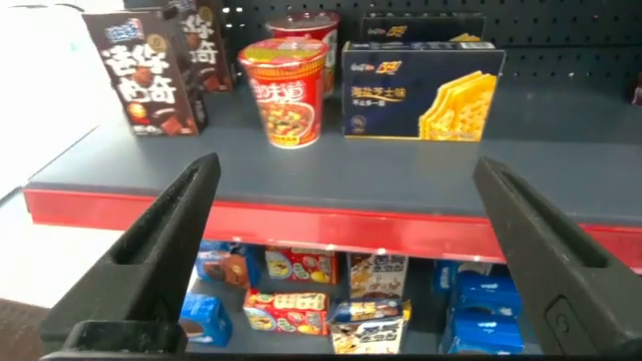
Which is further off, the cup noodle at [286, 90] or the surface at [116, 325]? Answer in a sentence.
For the cup noodle at [286, 90] versus the surface at [116, 325], the deeper object is the cup noodle at [286, 90].
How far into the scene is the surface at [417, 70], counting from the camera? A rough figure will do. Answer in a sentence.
The surface at [417, 70] has a depth from the camera of 0.33 m.
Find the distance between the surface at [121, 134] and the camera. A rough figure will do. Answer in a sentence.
The surface at [121, 134] sits 0.43 m from the camera.
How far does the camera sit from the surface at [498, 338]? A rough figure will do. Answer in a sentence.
The range from the camera to the surface at [498, 338] is 0.48 m.
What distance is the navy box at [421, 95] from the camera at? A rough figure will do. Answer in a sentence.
Seen from the camera, the navy box at [421, 95] lies at a depth of 0.35 m.
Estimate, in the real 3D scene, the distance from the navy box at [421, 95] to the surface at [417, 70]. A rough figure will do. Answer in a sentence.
Taking depth into account, the navy box at [421, 95] and the surface at [417, 70] are 0.03 m apart.
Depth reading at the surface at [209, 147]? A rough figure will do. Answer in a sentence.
The distance between the lens and the surface at [209, 147] is 0.39 m.
